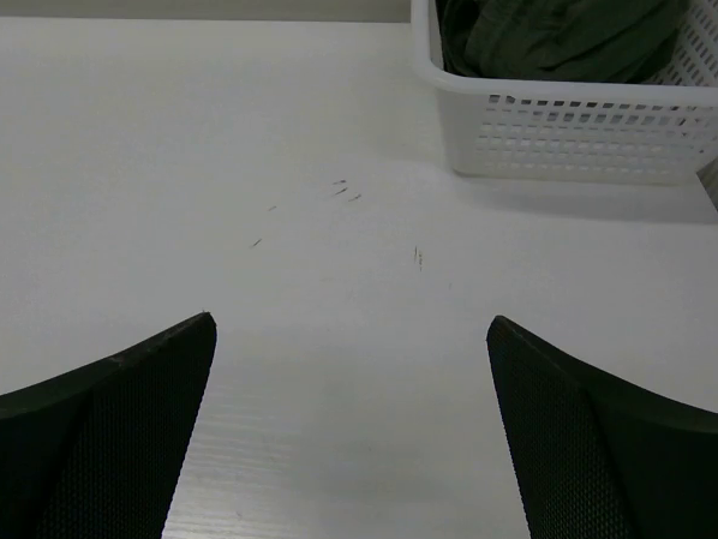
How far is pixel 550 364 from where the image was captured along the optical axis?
0.332 feet

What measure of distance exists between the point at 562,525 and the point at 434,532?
0.508 feet

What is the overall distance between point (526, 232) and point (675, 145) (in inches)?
4.73

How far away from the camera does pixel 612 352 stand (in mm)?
282

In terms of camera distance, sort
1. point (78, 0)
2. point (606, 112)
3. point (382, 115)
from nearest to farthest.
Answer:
1. point (606, 112)
2. point (382, 115)
3. point (78, 0)

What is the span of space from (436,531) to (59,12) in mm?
728

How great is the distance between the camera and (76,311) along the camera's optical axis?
0.309m

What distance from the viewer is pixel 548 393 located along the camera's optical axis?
9.9cm

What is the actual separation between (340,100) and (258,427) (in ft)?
1.016

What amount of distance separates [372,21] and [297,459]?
0.533 meters

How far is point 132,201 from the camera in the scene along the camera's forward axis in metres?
0.369

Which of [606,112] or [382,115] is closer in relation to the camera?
[606,112]

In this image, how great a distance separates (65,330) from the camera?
0.986ft

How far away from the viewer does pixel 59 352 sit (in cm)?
29.1

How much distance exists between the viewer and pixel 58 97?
0.461 metres

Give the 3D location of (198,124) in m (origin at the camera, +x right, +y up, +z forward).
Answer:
(-0.145, 0.131, 0.426)

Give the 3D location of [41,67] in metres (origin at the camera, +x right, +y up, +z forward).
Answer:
(-0.335, 0.213, 0.496)

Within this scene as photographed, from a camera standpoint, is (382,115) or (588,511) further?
(382,115)

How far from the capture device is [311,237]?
341mm

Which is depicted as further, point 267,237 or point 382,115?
point 382,115

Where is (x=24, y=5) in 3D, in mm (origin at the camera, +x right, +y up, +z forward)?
(-426, 337, 601)

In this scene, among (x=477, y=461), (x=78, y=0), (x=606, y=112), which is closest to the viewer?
(x=477, y=461)
